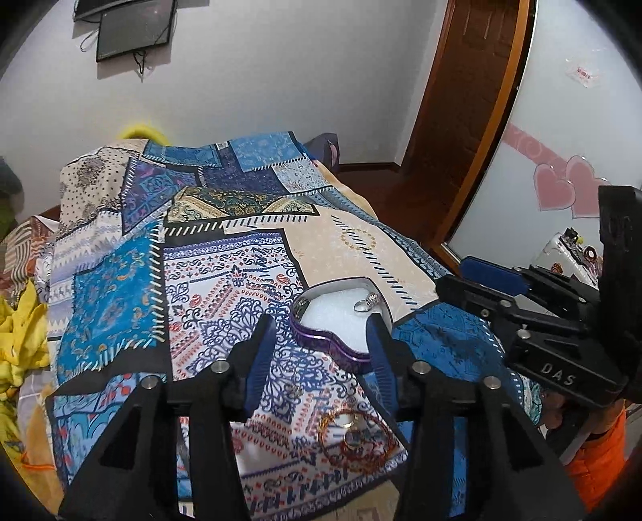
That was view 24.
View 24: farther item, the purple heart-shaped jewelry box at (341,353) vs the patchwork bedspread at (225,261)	The patchwork bedspread
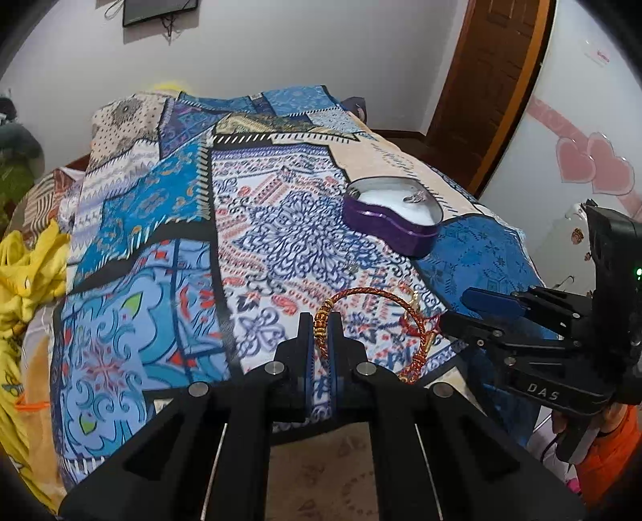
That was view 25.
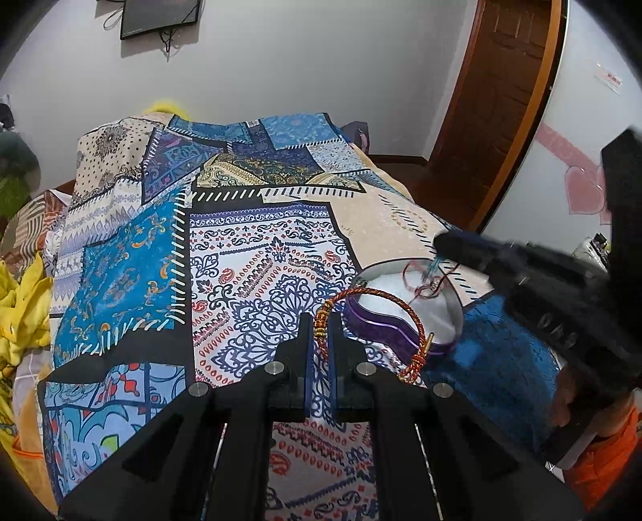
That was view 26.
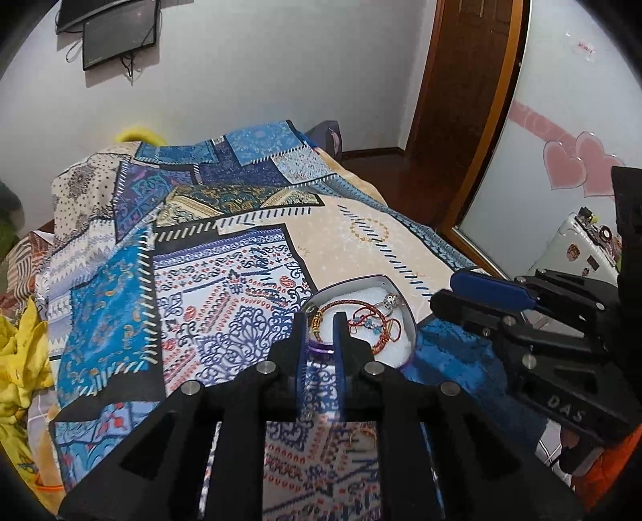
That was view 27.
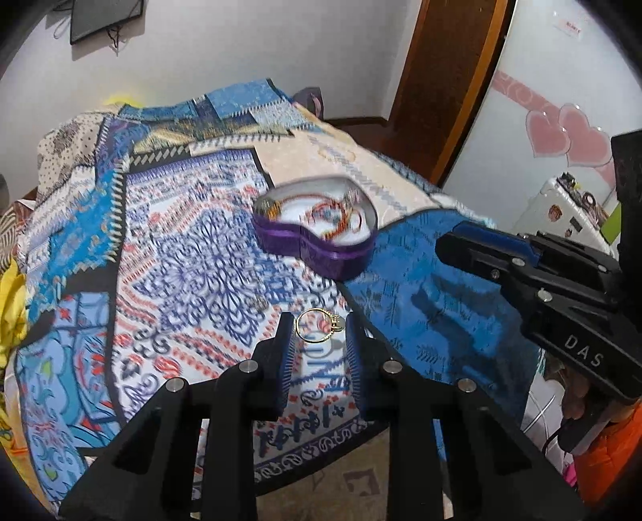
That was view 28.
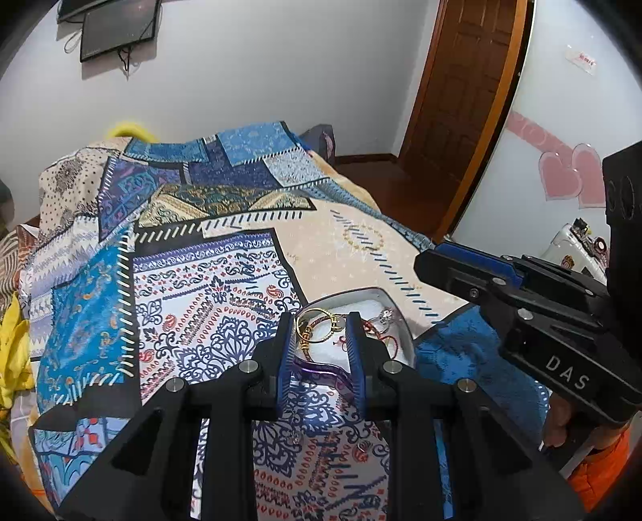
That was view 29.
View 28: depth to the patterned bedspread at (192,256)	183 mm
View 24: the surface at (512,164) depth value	808 mm
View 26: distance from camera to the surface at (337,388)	72 mm
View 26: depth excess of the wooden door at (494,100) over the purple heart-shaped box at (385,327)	1007 mm
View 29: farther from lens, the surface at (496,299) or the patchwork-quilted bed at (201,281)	The patchwork-quilted bed at (201,281)
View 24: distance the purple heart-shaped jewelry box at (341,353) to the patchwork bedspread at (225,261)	179 mm
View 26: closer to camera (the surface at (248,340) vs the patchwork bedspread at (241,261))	The surface at (248,340)
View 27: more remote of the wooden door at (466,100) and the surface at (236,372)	The wooden door at (466,100)
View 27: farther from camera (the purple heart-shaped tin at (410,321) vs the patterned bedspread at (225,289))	The patterned bedspread
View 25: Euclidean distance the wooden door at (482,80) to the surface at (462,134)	518 mm
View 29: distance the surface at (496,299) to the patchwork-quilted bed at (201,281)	237 mm
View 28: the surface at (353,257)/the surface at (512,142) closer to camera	The surface at (353,257)
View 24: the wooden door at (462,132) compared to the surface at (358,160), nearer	The wooden door at (462,132)
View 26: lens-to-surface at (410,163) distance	2046 mm
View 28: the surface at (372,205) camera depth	197 mm
